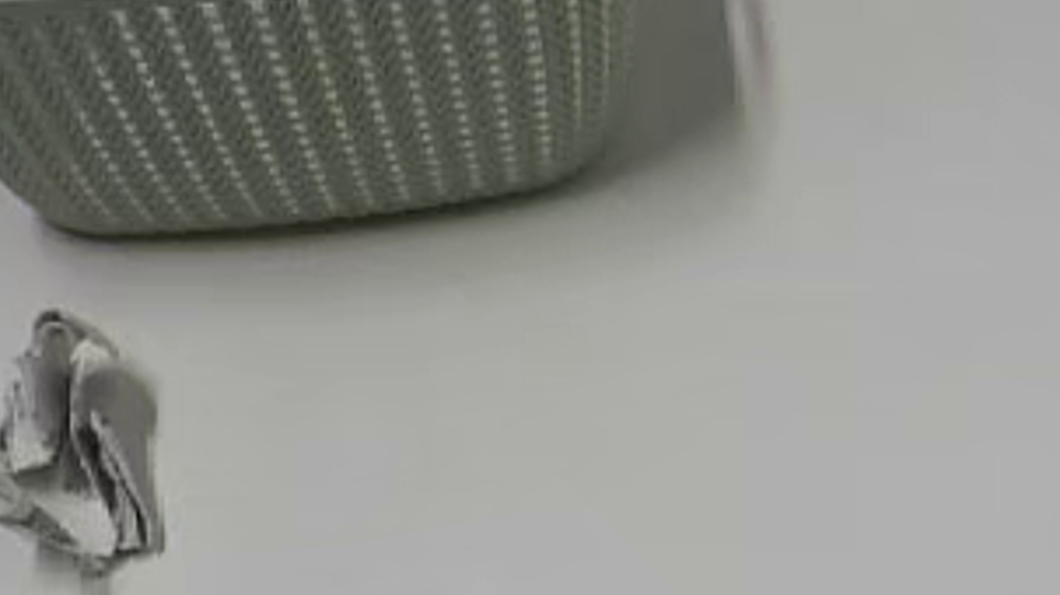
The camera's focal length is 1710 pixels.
> Picture the camera frozen in place: which way must the paper at (71,467) move to reach the horizontal centre of the image?
a) right
b) left
a
> Does the paper at (71,467) come in wider than 2 centimeters?
a) No
b) Yes
b
